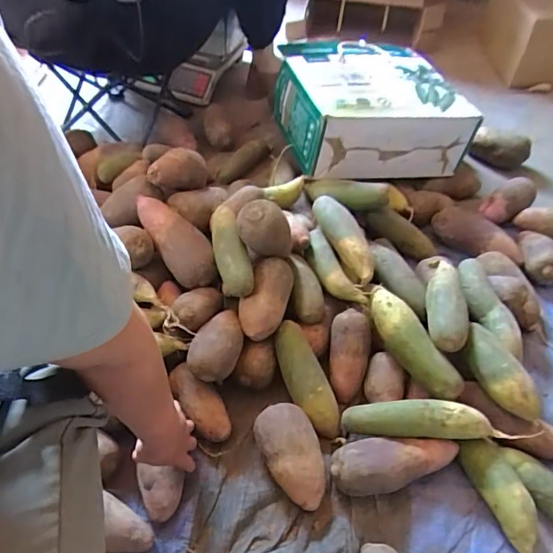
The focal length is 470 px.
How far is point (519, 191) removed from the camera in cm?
104.3

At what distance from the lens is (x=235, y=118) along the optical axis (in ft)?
4.30

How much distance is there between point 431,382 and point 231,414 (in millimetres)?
313

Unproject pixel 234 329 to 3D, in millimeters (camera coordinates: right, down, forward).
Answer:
(-68, 86, 729)

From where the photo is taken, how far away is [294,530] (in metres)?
0.61

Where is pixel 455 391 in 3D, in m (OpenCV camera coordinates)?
(0.263, 0.173, 0.689)

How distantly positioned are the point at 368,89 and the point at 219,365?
0.63 metres

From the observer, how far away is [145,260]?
0.80 meters

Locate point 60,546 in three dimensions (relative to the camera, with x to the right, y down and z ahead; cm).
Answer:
(-13.0, 16.2, 25.5)

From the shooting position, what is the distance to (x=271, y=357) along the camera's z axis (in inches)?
28.95

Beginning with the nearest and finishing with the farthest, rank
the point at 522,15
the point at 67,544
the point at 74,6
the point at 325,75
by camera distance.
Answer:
the point at 67,544 → the point at 74,6 → the point at 325,75 → the point at 522,15

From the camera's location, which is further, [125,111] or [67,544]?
[125,111]

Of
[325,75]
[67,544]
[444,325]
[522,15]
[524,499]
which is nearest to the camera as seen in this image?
[67,544]

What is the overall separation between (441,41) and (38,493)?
5.365 ft

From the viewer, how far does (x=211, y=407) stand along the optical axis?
2.262 ft

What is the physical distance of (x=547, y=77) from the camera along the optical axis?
4.609ft

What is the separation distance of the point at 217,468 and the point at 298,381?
0.595 ft

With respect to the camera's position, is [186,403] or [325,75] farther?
[325,75]

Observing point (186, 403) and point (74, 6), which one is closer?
point (186, 403)

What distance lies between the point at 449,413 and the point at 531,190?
0.63 metres

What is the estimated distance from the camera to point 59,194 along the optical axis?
187 millimetres

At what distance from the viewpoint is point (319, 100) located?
38.26 inches

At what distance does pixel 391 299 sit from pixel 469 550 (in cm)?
37.4
